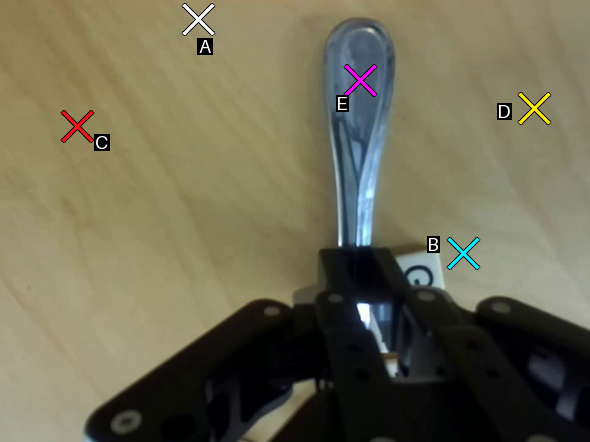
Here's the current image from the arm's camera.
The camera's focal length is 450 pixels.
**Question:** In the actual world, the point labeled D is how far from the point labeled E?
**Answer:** about 66 millimeters

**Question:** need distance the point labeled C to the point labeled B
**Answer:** about 155 millimeters

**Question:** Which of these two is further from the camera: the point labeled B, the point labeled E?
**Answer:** the point labeled B

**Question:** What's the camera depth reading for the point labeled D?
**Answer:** about 166 millimeters

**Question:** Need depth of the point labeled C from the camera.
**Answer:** about 171 millimeters

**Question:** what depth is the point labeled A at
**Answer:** about 165 millimeters

